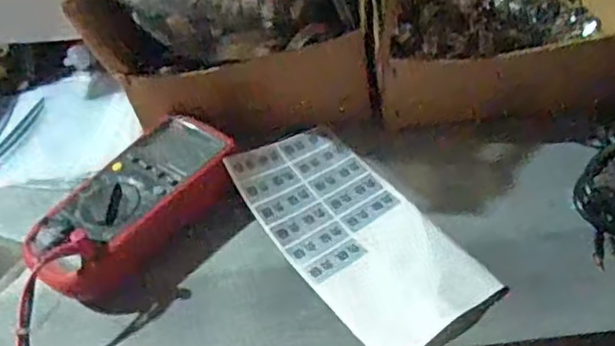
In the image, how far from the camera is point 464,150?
0.519m

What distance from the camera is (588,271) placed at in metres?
0.427

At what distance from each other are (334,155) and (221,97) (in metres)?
0.113

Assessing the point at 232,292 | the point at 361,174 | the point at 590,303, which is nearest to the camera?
the point at 590,303

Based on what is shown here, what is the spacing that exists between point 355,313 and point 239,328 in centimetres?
8.4

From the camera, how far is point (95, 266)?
455mm

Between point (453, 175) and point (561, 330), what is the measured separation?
0.158 m

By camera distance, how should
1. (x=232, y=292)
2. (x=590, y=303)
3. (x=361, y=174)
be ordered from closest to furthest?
(x=590, y=303)
(x=232, y=292)
(x=361, y=174)

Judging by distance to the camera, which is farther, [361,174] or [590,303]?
[361,174]

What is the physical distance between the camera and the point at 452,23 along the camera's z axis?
60.9 centimetres

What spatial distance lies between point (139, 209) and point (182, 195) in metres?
0.034

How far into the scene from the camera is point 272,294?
1.501 feet

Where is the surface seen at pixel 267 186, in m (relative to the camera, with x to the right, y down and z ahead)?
(-0.032, 0.013, 0.512)

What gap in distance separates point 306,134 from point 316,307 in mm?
172

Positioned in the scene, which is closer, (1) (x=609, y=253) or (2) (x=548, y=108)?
(1) (x=609, y=253)

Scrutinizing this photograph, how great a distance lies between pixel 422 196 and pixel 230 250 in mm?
162

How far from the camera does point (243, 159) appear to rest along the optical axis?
518 mm

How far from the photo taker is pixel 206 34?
0.529m

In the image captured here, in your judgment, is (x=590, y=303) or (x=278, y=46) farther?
(x=278, y=46)

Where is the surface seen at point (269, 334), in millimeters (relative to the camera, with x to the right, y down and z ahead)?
(-27, 116, 437)

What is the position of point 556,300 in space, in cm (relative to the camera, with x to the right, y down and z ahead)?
(17.7, 9.1, 42.0)

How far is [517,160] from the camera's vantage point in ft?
1.654

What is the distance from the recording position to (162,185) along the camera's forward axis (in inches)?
19.45
